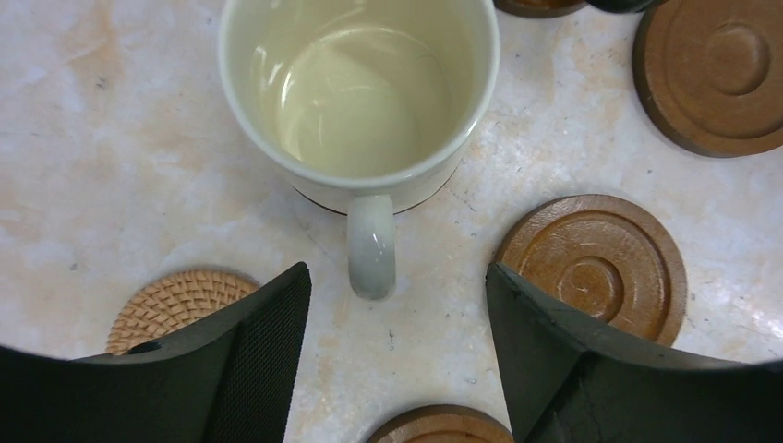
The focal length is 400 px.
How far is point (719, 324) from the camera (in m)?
0.233
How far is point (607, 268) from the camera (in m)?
0.222
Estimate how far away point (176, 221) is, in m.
0.217
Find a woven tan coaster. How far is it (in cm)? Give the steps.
Location: (188, 294)
Opposite edges: (109, 334), (230, 274)
Apparent span = √((230 − 109)² + (334 − 274)²) = 135 px
True span ≈ 7.3 cm
Depth = focal length × true span ÷ apparent span = 400 × 7.3 ÷ 135 = 21.6 cm
